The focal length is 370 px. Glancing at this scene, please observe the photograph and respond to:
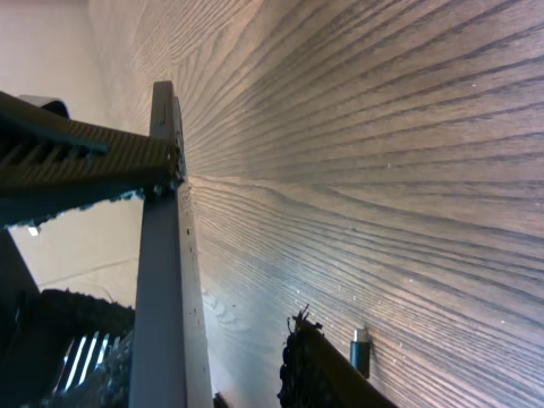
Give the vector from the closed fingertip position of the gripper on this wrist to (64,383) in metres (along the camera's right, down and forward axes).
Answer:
(-0.067, 0.033, 0.034)

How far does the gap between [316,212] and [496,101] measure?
0.123m

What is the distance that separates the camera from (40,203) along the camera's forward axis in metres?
0.072

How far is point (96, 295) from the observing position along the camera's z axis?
88.0 cm

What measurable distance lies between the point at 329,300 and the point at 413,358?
6.6cm

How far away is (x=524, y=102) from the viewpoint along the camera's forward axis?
0.126 metres

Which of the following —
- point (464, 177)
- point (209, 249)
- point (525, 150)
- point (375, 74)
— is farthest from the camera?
point (209, 249)

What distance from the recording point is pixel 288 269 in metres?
0.291

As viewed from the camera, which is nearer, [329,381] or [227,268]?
[329,381]

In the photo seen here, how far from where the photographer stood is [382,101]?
173mm

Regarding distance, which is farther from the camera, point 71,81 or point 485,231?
point 71,81

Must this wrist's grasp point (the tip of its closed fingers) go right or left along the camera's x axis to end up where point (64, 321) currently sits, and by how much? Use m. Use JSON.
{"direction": "left", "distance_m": 0.076}

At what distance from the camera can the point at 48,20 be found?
76.6 centimetres

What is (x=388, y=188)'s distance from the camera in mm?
184

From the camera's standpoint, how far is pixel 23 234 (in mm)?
786

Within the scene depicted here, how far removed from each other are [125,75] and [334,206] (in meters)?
0.550

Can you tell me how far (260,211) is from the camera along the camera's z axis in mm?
306

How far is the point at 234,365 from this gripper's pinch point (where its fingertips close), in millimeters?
436

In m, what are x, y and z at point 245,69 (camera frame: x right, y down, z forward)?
(-0.020, -0.099, 0.269)

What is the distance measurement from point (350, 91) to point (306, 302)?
0.522ft

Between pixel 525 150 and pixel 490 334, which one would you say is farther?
pixel 490 334

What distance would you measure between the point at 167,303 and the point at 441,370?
167 mm

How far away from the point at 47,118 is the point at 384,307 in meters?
0.185

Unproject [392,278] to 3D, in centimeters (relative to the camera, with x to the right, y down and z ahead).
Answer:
(6.1, 3.8, 19.7)

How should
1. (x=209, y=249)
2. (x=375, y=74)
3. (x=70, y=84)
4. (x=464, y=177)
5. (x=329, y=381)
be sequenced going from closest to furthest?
(x=329, y=381) < (x=464, y=177) < (x=375, y=74) < (x=209, y=249) < (x=70, y=84)

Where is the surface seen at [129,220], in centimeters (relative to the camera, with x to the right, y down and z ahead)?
(-36.3, 4.2, 90.5)

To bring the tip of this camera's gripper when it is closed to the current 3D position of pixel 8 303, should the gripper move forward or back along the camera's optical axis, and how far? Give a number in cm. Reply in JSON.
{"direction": "forward", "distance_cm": 3.7}
